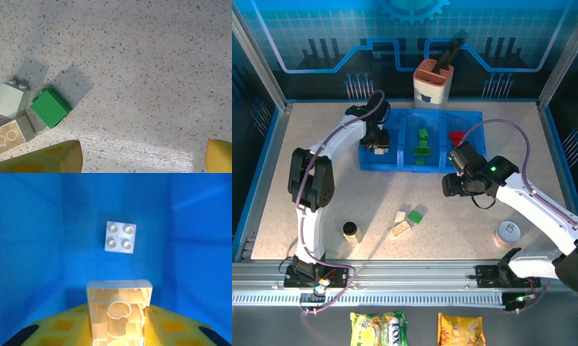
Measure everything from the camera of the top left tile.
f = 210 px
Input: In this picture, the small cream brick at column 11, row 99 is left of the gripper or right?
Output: left
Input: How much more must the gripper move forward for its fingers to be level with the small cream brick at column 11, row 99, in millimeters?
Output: 150 millimeters
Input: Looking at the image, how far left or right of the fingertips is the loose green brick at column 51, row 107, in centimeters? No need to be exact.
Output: 11 centimeters to the left
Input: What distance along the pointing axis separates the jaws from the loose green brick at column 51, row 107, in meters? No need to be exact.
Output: 0.14 meters
